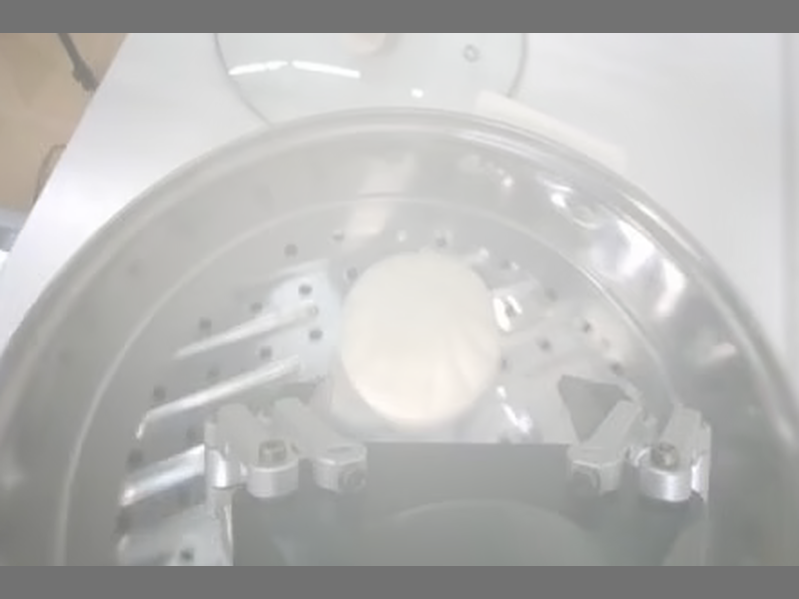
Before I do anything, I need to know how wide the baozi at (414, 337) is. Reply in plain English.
roughly 7.1 centimetres
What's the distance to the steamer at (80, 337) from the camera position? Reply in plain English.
22.8 centimetres.
